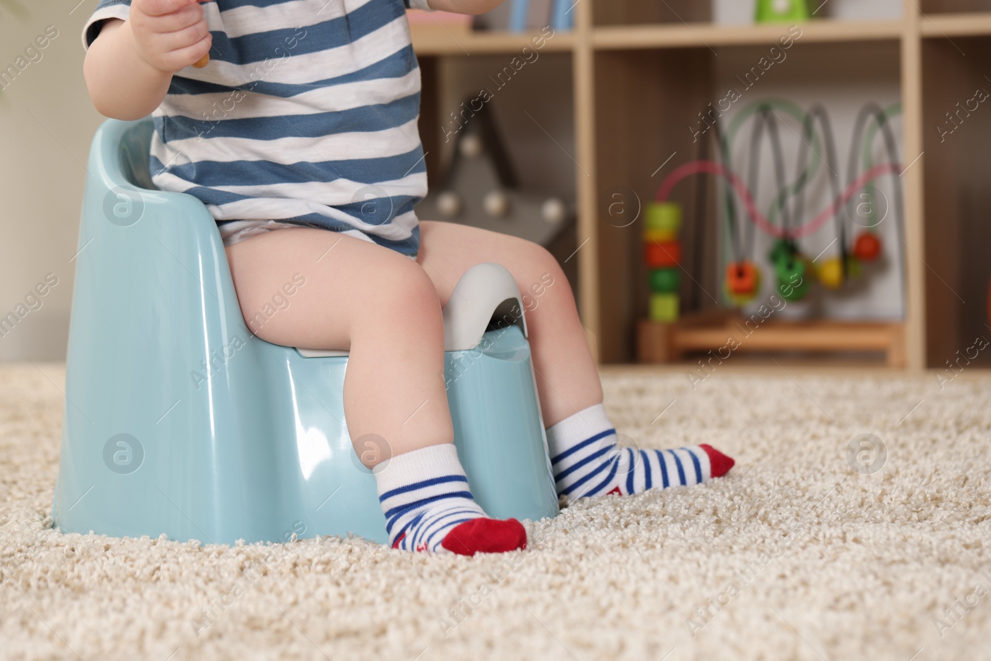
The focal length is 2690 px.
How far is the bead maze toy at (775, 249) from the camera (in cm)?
264.8
